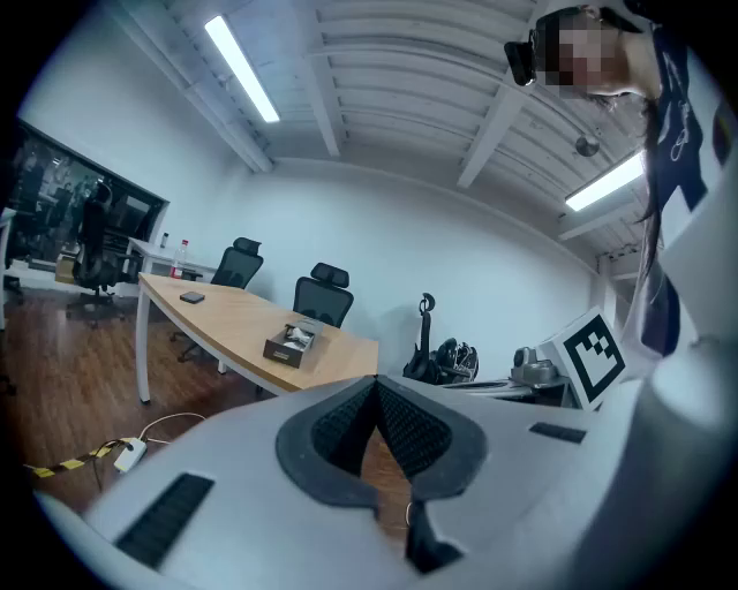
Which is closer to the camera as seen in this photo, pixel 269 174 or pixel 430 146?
pixel 430 146

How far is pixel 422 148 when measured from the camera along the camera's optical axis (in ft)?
5.799

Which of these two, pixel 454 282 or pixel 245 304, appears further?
pixel 454 282

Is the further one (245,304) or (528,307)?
(528,307)

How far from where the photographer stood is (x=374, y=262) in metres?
1.981

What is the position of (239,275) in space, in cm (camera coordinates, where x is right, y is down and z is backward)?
(-137.1, -17.7, -154.8)

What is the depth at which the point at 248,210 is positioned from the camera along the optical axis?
2119 mm

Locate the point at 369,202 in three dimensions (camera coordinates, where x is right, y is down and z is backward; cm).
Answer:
(-2.4, -113.6, -202.4)

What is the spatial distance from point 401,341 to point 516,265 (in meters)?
1.792

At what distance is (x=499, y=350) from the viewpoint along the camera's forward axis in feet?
5.967

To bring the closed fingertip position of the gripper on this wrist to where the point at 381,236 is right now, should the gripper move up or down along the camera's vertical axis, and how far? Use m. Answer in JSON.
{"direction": "up", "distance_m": 0.719}

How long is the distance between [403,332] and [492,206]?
1963mm

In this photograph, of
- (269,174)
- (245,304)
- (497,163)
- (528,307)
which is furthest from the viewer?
(269,174)

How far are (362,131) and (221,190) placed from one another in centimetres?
229.0

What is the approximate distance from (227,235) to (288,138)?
178.8 cm

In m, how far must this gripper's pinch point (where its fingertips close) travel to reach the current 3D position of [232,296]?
1.164

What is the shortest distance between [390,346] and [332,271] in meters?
1.031

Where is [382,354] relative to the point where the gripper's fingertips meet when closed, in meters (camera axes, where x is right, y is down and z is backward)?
(0.113, 0.638, -1.779)

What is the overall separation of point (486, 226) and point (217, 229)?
389.2 centimetres

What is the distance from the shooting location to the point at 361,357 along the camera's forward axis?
2.374 feet

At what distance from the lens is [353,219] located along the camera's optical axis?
6.640 ft

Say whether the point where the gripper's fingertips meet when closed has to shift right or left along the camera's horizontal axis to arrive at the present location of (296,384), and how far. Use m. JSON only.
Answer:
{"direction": "left", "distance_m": 0.186}

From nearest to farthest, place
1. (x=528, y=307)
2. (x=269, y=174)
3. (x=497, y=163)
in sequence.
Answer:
(x=497, y=163), (x=528, y=307), (x=269, y=174)

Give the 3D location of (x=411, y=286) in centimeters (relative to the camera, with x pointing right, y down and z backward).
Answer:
(45.0, -7.6, -194.4)

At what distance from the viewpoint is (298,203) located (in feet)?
6.838

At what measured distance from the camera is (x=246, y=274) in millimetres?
1564

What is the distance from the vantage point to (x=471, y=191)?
1850 mm
